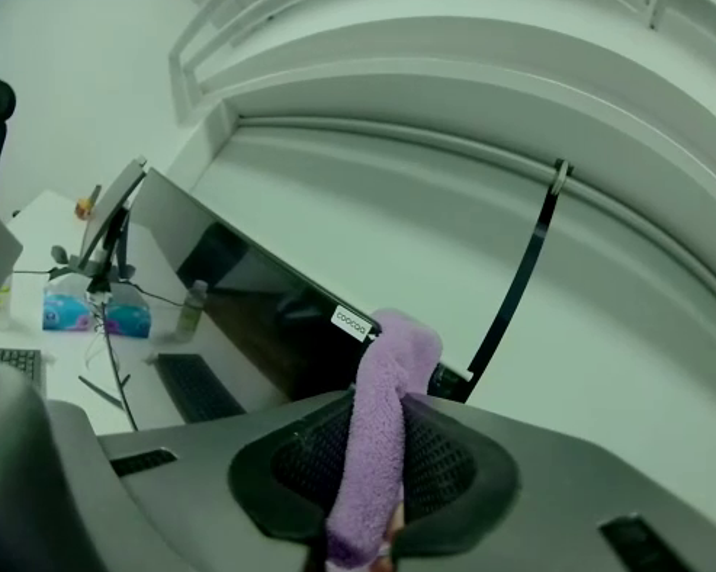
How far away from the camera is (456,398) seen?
458 millimetres

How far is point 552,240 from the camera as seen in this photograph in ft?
1.451

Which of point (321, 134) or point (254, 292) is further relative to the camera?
point (321, 134)

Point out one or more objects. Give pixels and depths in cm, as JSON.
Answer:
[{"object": "purple cloth", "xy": [384, 431], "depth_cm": 8.9}]

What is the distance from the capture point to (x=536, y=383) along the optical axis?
38.8 centimetres

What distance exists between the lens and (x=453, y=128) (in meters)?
0.572

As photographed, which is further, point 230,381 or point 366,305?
point 366,305

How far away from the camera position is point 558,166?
43.4 cm

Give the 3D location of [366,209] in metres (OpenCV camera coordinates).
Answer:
(0.025, -0.241, 0.675)

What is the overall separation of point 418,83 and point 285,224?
0.644m

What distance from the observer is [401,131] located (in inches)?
26.04

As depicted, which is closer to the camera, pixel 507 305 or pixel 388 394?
pixel 388 394

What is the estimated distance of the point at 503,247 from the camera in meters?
0.494

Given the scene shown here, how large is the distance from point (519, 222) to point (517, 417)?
49.3 cm

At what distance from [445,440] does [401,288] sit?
51.5 cm

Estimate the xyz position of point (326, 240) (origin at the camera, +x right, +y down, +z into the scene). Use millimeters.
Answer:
(-104, -147, 702)

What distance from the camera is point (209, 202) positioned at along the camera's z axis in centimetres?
109.2

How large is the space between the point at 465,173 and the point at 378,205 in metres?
0.289
